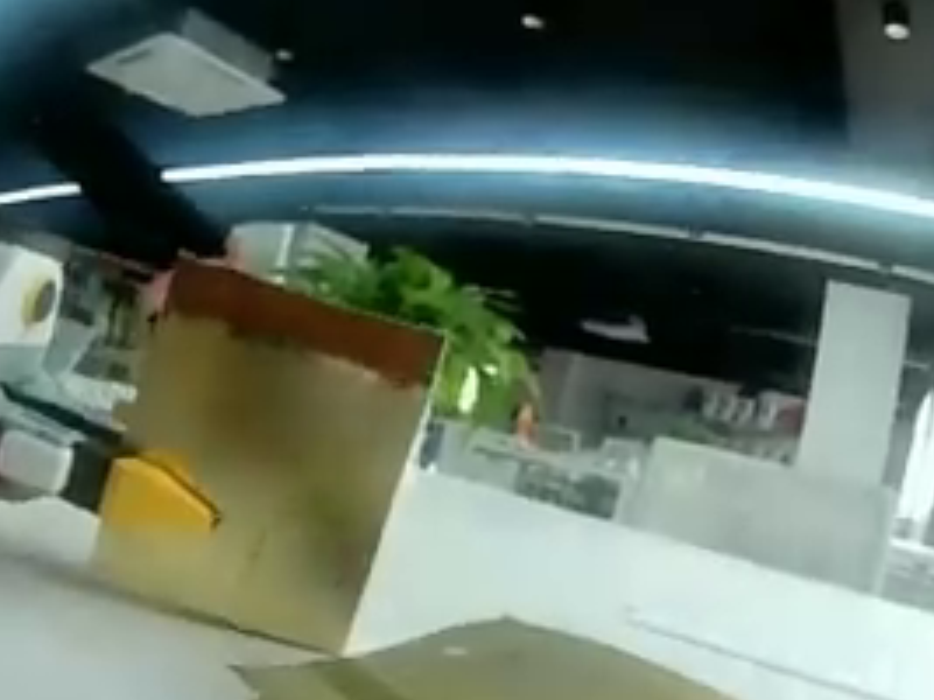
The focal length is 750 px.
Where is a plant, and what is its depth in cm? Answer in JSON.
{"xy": [484, 379], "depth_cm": 95.0}
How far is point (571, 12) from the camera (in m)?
2.850
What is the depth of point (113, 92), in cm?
422.5
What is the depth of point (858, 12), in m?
2.180
